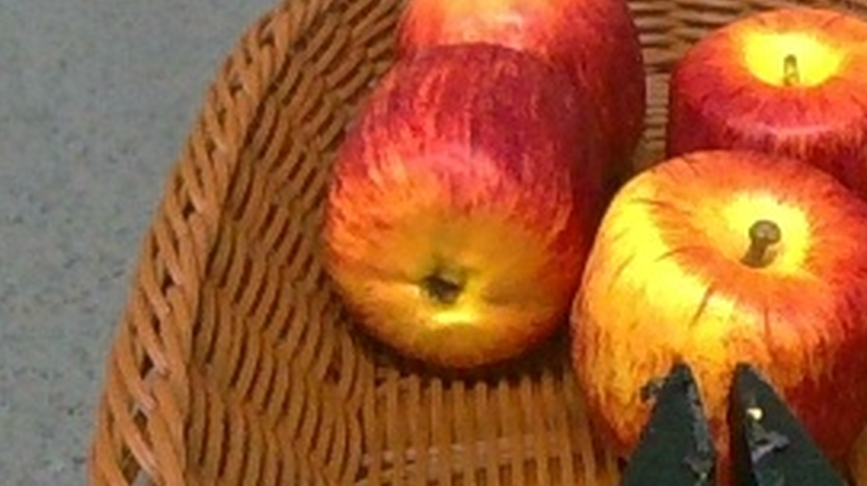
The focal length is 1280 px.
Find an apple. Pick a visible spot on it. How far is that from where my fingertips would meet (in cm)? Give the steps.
Where the fingertips would meet: at (684, 387), depth ≈ 10.2 cm
Apple: at (468, 177), depth ≈ 27.7 cm
Forward = object depth - fingertip depth = 27.7 - 10.2 = 17.5 cm
Right of the fingertips ≈ -3.1 cm
Down from the fingertips ≈ -0.8 cm
Distance = √(forward² + right² + down²) = √(17.5² + (-3.1)² + (-0.8)²) = 17.8 cm
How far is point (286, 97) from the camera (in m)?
0.33
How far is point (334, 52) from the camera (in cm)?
35.9
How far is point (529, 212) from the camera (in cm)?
28.0
